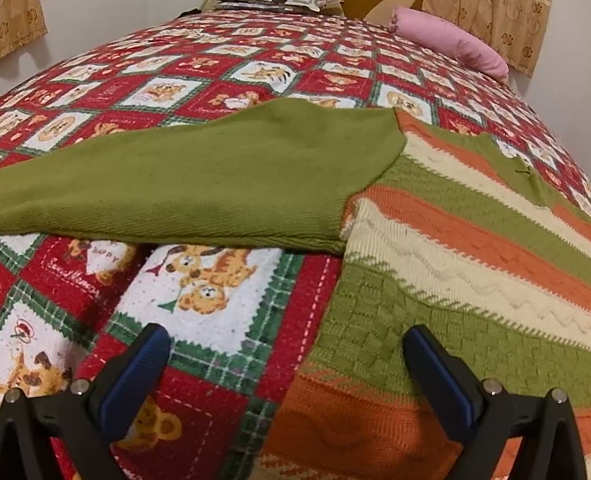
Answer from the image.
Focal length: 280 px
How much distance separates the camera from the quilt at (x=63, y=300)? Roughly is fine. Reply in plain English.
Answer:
Approximately 102 millimetres.
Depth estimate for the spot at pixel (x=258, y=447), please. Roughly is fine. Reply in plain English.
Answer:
78 millimetres, roughly.
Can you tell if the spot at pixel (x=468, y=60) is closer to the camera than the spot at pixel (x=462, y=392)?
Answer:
No
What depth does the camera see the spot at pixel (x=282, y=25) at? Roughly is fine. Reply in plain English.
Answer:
It's 639 millimetres away.
